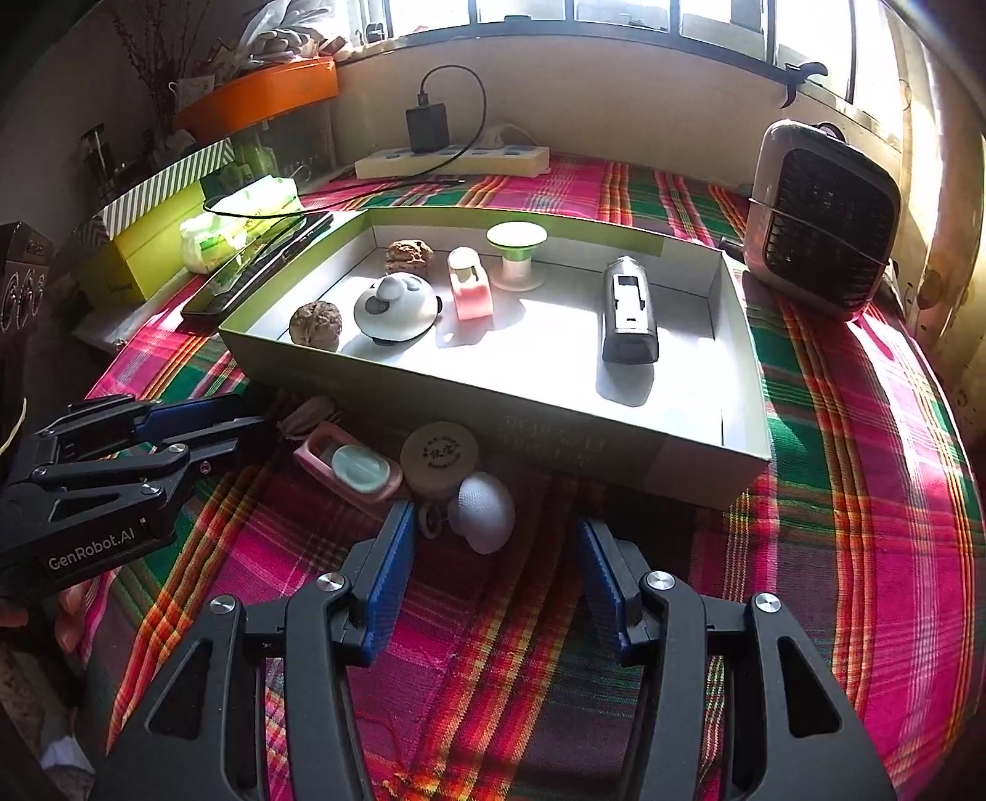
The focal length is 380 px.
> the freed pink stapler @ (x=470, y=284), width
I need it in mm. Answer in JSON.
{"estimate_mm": 19}
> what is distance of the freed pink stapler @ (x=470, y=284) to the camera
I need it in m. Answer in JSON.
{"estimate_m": 0.183}
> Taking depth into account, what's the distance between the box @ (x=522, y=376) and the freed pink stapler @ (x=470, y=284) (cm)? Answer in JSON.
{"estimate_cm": 5.6}
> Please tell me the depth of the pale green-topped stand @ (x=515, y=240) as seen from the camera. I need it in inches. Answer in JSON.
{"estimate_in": 7.5}
